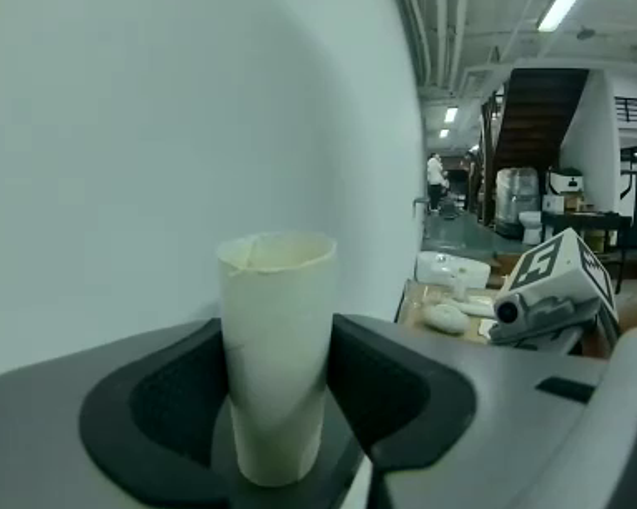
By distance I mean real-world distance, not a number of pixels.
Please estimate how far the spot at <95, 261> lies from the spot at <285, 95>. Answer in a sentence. The 3D distance between the spot at <95, 261> and the spot at <285, 95> comes to 17.7 cm.
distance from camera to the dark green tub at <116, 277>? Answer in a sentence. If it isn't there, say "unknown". unknown
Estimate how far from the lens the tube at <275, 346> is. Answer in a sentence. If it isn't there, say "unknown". From the lens, the tube at <275, 346> is about 7.8 cm away.
